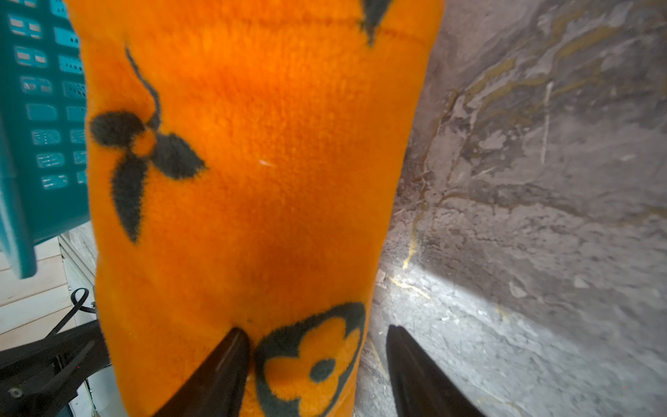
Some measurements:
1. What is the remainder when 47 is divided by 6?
The remainder is 5
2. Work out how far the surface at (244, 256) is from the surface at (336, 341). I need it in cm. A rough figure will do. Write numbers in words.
five centimetres
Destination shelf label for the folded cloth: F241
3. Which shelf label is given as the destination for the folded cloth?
The destination shelf label is F241.
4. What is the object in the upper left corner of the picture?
It is a teal plastic basket with rows of small openings.
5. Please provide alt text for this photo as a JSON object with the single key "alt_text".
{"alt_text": "An orange cloth with a dark floral pattern lies on a grey marbled surface beside a teal plastic basket, with dark gripper tips at the lower edge."}
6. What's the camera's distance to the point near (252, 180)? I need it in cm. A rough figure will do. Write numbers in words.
seven centimetres
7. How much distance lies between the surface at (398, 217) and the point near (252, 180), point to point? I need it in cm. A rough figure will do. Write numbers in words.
eight centimetres
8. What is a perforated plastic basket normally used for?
Holding or carrying household items
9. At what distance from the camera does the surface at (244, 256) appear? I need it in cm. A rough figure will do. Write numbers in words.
eight centimetres
